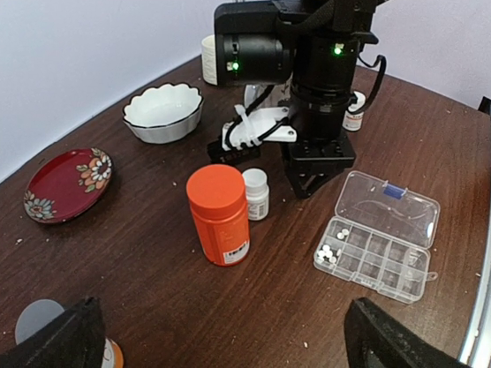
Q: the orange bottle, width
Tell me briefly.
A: 4.7 cm or so.
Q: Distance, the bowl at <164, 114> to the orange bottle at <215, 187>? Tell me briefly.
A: 30.6 cm or so.
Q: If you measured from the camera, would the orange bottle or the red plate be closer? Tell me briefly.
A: The orange bottle is closer to the camera.
